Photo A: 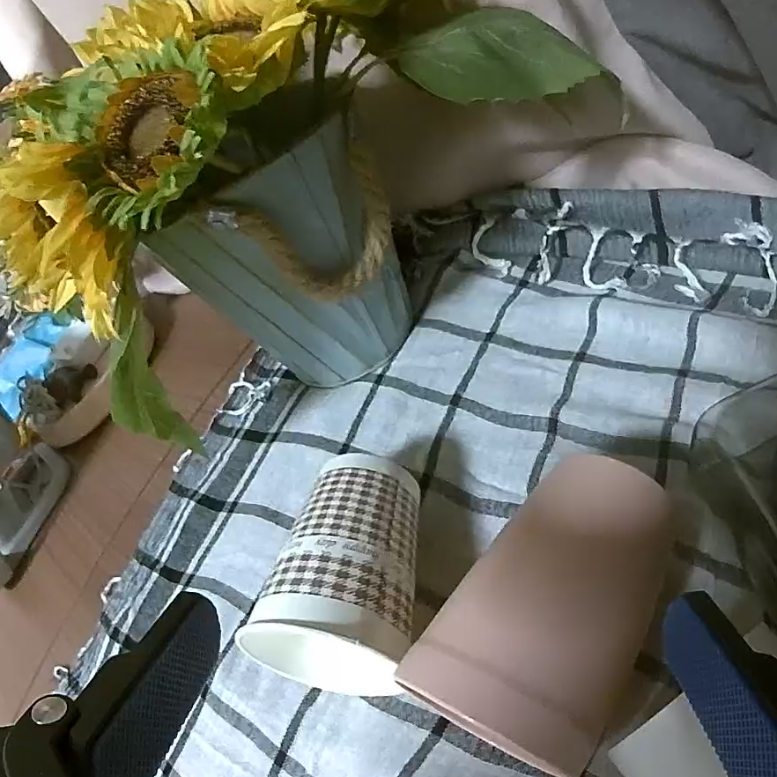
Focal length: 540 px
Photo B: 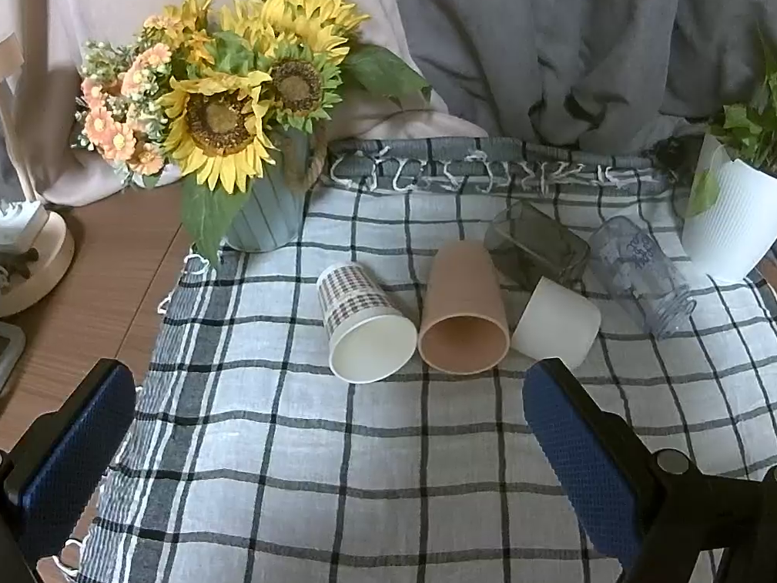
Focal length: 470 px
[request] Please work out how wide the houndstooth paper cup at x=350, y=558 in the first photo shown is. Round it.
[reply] around 6 cm
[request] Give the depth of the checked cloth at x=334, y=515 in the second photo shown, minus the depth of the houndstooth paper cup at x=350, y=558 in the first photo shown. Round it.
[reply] 9 cm
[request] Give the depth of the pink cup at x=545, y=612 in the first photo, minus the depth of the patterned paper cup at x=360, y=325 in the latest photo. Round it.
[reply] -19 cm
